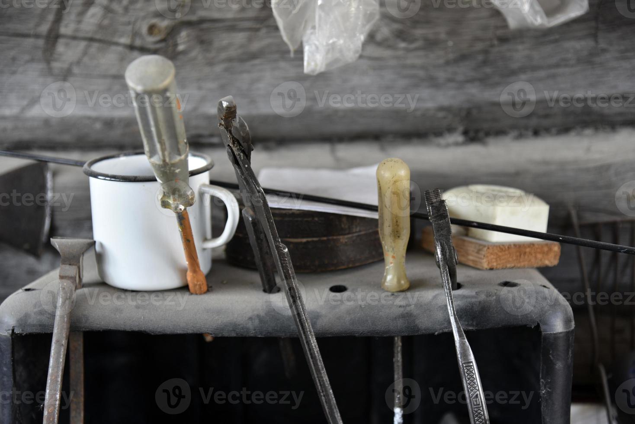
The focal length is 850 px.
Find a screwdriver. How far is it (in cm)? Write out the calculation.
Location: (165, 148)
Edges: (145, 56), (200, 293)
Size in pixels = sqrt((200 - 145)^2 + (293 - 56)^2) = 243 px
Real size: about 13.5 cm
Depth = focal length * real size / size in pixels = 850 * 13.5 / 243 = 47.2 cm
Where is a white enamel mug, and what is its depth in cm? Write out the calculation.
Location: (150, 225)
Edges: (90, 200), (222, 245)
Size in pixels = sqrt((222 - 90)^2 + (245 - 200)^2) = 139 px
Real size: about 9.7 cm
Depth = focal length * real size / size in pixels = 850 * 9.7 / 139 = 59.3 cm
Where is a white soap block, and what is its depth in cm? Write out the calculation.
Location: (497, 209)
Edges: (444, 198), (548, 220)
Size in pixels = sqrt((548 - 444)^2 + (220 - 198)^2) = 106 px
Real size: about 8.0 cm
Depth = focal length * real size / size in pixels = 850 * 8.0 / 106 = 64.2 cm
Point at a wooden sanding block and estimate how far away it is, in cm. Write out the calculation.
Location: (499, 252)
Edges: (421, 244), (559, 258)
Size in pixels = sqrt((559 - 421)^2 + (258 - 244)^2) = 139 px
Real size: about 10.3 cm
Depth = focal length * real size / size in pixels = 850 * 10.3 / 139 = 63.0 cm
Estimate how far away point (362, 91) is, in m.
0.74
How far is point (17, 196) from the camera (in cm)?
73.1
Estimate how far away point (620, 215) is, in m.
0.75
